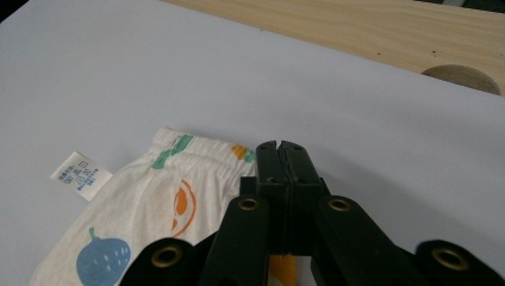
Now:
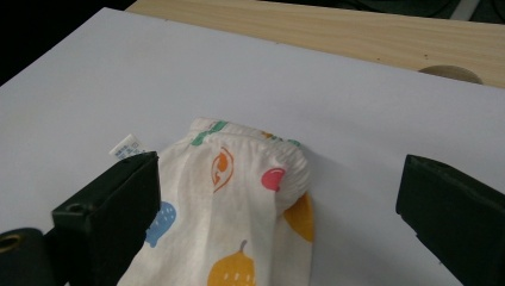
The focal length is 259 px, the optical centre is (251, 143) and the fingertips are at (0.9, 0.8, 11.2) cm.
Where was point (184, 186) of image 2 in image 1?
[139, 222]
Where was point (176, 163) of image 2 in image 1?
[135, 190]
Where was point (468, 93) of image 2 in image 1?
[479, 104]
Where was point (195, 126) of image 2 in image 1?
[158, 140]
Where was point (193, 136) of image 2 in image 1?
[154, 155]
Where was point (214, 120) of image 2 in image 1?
[179, 134]
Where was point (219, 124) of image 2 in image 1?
[184, 140]
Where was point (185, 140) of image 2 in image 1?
[145, 159]
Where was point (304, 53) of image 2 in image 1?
[292, 44]
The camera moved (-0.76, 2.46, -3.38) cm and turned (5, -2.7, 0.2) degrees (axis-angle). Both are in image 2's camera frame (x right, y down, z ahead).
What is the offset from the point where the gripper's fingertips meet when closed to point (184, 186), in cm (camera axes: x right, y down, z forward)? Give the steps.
Same point in image 1: (139, 222)
Lens distortion: small
With the camera's turn undone = (139, 222) rotated by (-5, 2.7, -0.2) degrees = (150, 246)
Parallax in y = 246 - 186 = 60 px
Pixels from centre = 246 - 143 = 103 px
Depth = (focal length * move down - pixels from centre * move ahead) / parallax = (259 * 2.46 - 103 * (-3.38)) / 60 = (637.14 - (-348.14)) / 60 = 985.28 / 60 = 16.4 cm
Right of the camera = (x - centre x) * depth / focal length = (184 - 251) * 16.4 / 259 = -4.2 cm
Down from the camera = (y - centre y) * depth / focal length = (186 - 143) * 16.4 / 259 = 2.7 cm
Offset = (right, down, depth) - fingertips = (-4.2, 2.7, 16.4) - (0.9, 0.8, 11.2) = (-5.1, 1.9, 5.2) cm
Between the fingers? no
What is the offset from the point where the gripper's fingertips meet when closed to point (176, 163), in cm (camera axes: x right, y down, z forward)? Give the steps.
Same point in image 1: (135, 190)
Lens distortion: small
With the camera's turn undone = (135, 190) rotated by (-5, 2.7, -0.2) degrees = (147, 213)
Parallax in y = 213 - 163 = 50 px
Pixels from centre = 213 - 143 = 70 px
Depth = (focal length * move down - pixels from centre * move ahead) / parallax = (259 * 2.46 - 70 * (-3.38)) / 50 = (637.14 - (-236.6)) / 50 = 873.74 / 50 = 17.5 cm
Right of the camera = (x - centre x) * depth / focal length = (176 - 251) * 17.5 / 259 = -5.1 cm
Down from the camera = (y - centre y) * depth / focal length = (163 - 143) * 17.5 / 259 = 1.4 cm
Offset = (right, down, depth) - fingertips = (-5.1, 1.4, 17.5) - (0.9, 0.8, 11.2) = (-6.0, 0.6, 6.3) cm
Between the fingers? no
